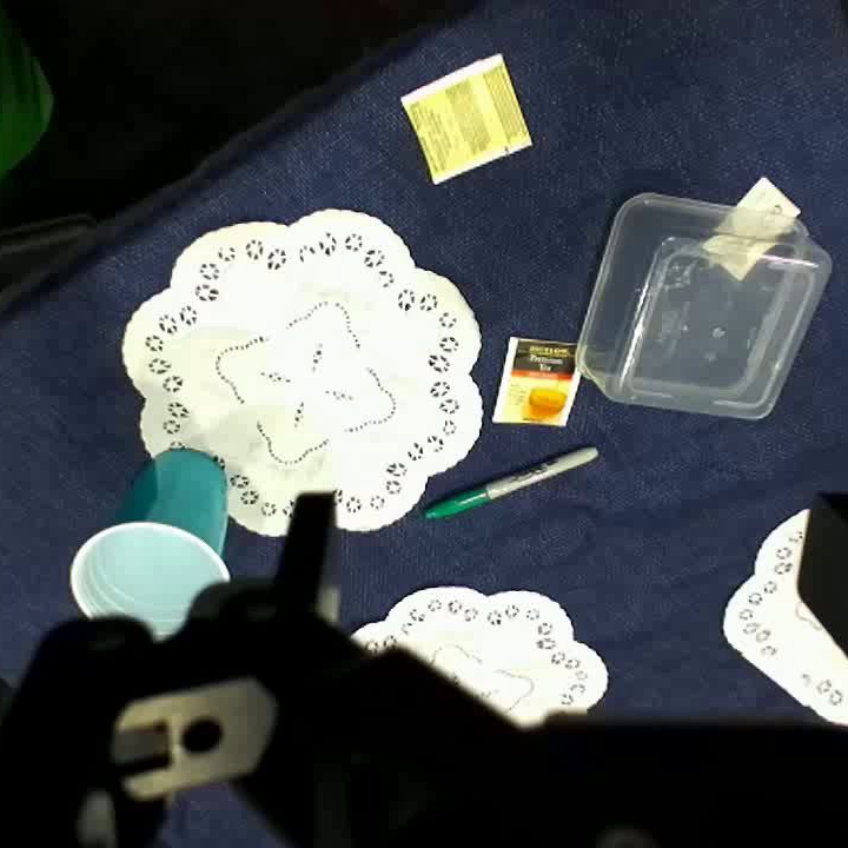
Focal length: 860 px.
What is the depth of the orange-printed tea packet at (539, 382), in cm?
62.2
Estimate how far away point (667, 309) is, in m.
0.538
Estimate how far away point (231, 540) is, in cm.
65.5
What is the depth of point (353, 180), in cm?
53.6
